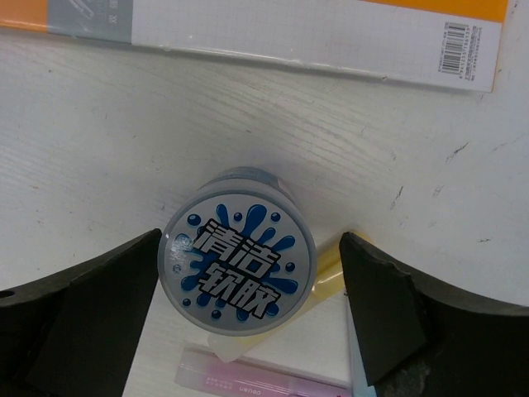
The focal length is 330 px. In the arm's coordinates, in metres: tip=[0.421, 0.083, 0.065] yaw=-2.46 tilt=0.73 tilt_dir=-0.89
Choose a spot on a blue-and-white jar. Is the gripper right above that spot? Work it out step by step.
Blue-and-white jar: at (238, 274)
Where the gripper would land: (251, 239)
Error right in the picture ≈ -0.004 m
Error up in the picture ≈ -0.008 m
Picture right, in the arm's axes = (cos(yaw), sin(yaw)) = (cos(-2.46), sin(-2.46)) = (-0.777, -0.630)
Picture up, in the arm's axes = (-sin(yaw), cos(yaw)) = (0.630, -0.777)
Move = error right * picture right + error up * picture up = -0.004 * (-0.777, -0.630) + (-0.008) * (0.630, -0.777) = (-0.002, 0.009) m
New position = tip + move = (0.421, 0.083) + (-0.002, 0.009) = (0.419, 0.092) m
Length of the move = sqrt((-0.002)^2 + 0.009^2) = 0.009 m
Lined up (within 0.02 m)? 0.009 < 0.02, so yes
